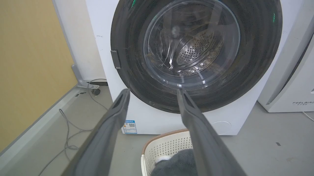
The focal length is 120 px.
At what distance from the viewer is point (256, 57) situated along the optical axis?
344 millimetres

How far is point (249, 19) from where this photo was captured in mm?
307

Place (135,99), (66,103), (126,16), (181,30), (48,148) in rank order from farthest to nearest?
(66,103), (48,148), (135,99), (181,30), (126,16)

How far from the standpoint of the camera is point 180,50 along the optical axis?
433 mm

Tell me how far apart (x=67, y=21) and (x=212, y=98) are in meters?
1.055

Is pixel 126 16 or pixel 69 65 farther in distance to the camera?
pixel 69 65

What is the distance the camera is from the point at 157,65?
449 mm

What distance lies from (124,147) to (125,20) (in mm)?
582

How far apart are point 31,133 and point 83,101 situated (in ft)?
1.187

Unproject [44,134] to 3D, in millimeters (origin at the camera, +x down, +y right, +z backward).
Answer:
(306, -675, -699)

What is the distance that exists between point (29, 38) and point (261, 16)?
3.419ft

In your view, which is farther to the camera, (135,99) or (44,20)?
(44,20)

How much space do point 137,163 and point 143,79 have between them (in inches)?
15.69

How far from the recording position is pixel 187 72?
18.42 inches

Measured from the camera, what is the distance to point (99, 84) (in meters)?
1.103

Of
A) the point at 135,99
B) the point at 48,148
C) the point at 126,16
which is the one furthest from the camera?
the point at 48,148

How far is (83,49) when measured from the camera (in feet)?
3.072

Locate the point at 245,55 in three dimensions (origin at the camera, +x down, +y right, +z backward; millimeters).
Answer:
(-91, 275, -352)

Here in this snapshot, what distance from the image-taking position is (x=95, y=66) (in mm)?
1019

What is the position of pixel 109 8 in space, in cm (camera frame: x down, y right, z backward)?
(-21.3, -12.7, -32.9)

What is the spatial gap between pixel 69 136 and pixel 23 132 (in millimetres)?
240

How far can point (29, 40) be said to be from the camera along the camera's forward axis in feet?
2.082

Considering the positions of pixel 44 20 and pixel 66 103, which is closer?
pixel 44 20
